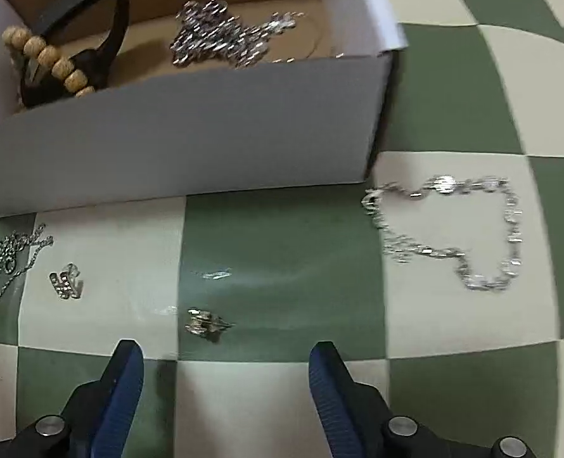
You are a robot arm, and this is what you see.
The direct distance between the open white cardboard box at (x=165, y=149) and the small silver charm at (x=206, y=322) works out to 0.062 meters.
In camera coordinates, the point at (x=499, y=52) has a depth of 0.170 meters.
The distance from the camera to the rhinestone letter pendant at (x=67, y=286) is 0.144 meters.
